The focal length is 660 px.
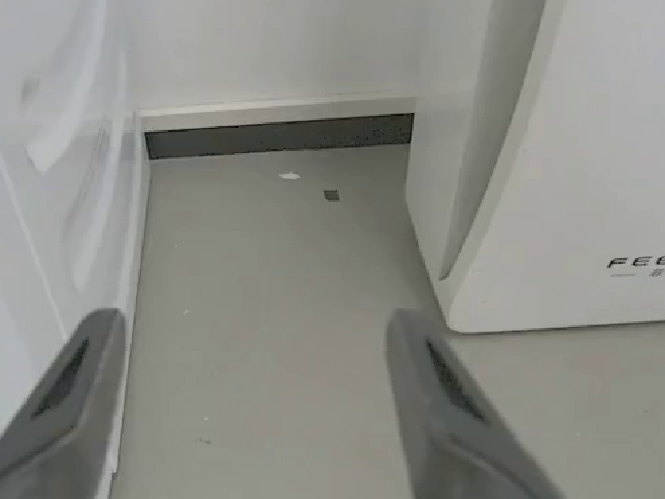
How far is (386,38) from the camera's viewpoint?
0.794 m

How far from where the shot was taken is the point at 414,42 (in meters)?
0.803

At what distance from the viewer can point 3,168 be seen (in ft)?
0.997

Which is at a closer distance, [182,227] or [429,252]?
[429,252]

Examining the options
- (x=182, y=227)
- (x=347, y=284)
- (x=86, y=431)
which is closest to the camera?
(x=86, y=431)

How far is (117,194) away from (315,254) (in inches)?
9.16

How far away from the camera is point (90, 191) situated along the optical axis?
492 mm

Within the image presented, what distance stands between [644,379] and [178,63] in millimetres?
595

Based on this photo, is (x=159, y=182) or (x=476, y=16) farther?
(x=159, y=182)

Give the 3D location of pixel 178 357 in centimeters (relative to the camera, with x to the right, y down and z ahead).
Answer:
(-14.9, 10.3, 62.0)

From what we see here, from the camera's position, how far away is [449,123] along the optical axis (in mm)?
573

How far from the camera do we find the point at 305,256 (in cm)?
73.4

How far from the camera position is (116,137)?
0.620 metres

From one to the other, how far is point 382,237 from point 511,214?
0.248 meters

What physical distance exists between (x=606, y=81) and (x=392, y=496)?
335 millimetres

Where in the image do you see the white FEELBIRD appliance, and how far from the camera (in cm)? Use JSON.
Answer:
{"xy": [662, 81], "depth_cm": 45.3}

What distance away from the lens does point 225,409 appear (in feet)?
1.900

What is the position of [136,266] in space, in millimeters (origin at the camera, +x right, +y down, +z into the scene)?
(-210, 18, 688)
